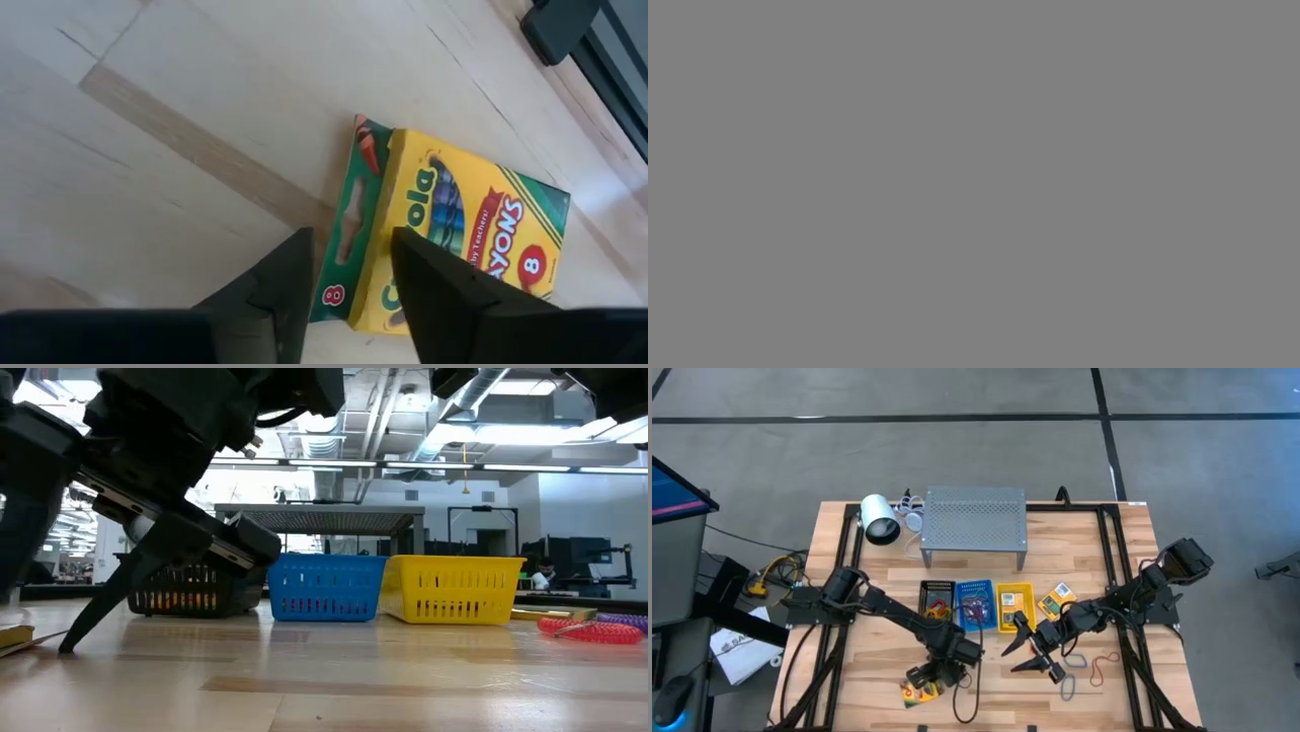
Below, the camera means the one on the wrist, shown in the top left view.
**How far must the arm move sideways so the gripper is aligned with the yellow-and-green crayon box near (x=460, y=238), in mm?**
right by 40 mm

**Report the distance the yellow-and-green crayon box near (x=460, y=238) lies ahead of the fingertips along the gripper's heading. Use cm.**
1.1 cm

